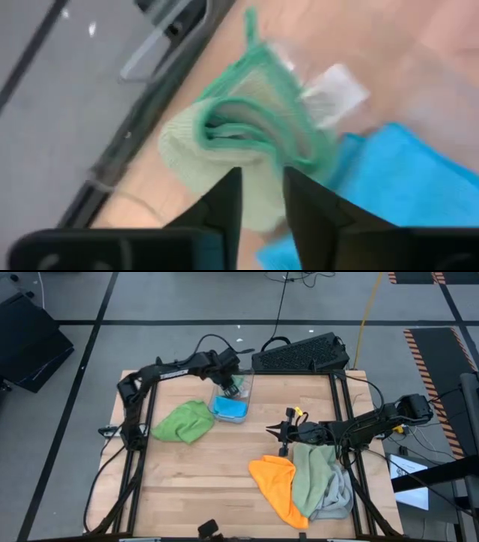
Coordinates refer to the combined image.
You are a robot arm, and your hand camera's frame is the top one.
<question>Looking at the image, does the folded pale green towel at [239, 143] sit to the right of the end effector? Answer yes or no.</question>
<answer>no</answer>
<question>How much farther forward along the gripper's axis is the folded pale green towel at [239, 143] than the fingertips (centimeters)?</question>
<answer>Looks like 2.0 cm.</answer>
